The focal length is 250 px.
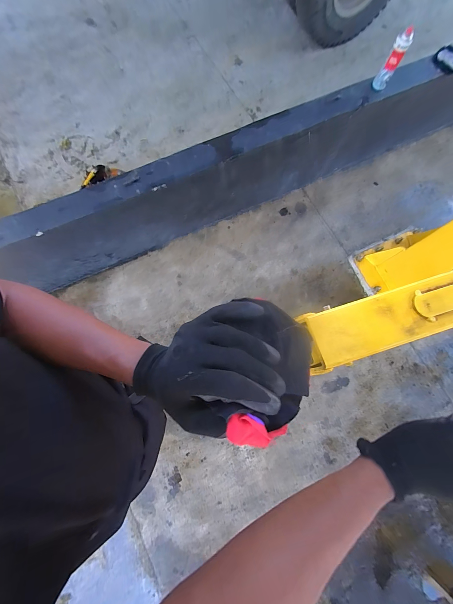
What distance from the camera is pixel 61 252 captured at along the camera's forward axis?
1.222m

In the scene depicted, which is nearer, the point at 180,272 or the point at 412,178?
the point at 180,272

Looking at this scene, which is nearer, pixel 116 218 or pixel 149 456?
pixel 149 456

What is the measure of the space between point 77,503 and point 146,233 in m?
1.292

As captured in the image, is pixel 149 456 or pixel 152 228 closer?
pixel 149 456

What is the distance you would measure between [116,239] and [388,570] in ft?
6.880

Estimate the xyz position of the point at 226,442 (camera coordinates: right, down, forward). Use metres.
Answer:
(0.001, 0.742, 1.341)

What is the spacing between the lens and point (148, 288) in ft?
4.761

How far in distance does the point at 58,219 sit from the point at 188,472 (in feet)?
4.433

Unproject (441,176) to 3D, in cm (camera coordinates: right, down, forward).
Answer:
(159.0, -93.2, 187.4)

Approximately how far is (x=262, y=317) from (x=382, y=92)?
1752mm

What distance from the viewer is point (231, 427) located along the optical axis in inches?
8.22

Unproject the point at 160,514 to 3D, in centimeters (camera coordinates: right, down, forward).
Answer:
(-32.9, 105.4, 125.5)

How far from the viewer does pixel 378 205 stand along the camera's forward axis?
175.9 centimetres

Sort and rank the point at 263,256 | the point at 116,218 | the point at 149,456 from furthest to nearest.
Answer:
the point at 263,256 → the point at 116,218 → the point at 149,456

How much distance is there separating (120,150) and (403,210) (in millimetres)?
1983

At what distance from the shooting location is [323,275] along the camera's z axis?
1.557 metres

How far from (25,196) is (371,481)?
6.981 ft

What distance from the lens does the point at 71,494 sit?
0.285 meters

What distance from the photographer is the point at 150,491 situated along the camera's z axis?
127.9 centimetres

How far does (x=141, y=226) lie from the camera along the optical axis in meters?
1.325

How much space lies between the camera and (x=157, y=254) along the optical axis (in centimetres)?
153.6

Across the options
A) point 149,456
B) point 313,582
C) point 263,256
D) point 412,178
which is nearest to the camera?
point 313,582
